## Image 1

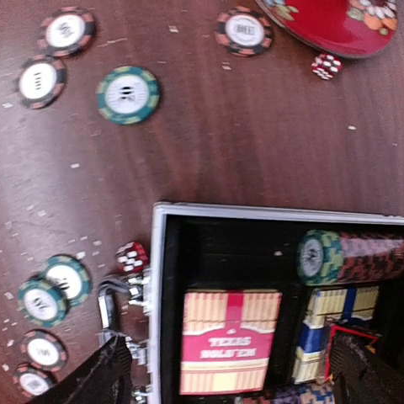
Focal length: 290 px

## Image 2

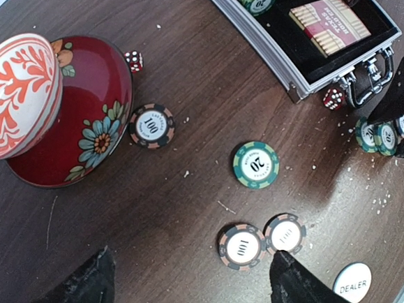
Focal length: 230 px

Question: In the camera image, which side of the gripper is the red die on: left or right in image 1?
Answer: right

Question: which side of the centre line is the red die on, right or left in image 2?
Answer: left

